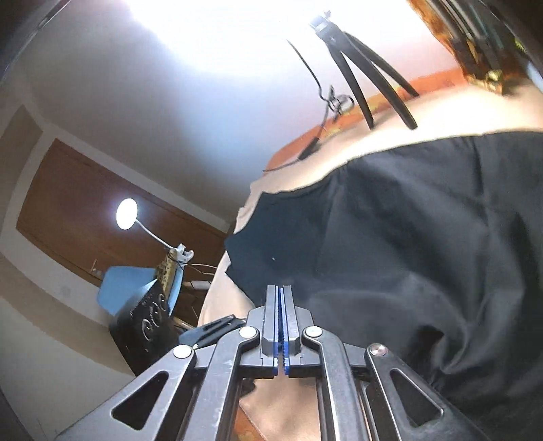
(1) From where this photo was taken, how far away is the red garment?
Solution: I don't see the red garment anywhere in the frame.
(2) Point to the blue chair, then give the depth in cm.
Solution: (129, 288), 95.3cm
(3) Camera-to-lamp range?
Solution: 61.4cm
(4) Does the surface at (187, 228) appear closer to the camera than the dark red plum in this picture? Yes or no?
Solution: I can't find the dark red plum in this picture.
